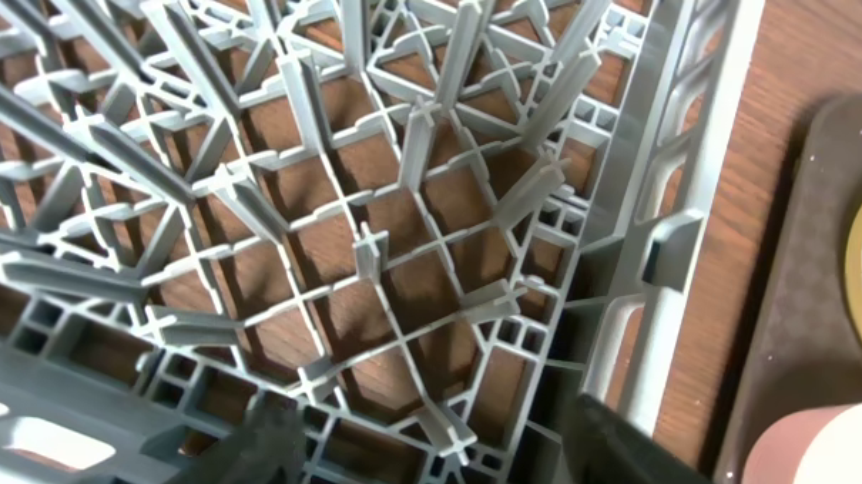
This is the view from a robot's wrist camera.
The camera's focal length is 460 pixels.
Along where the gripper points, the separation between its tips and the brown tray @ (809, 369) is 139 millimeters.
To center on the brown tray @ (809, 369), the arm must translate right.
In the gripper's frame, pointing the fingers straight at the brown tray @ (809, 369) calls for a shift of 222 millimeters right and 103 millimeters down.
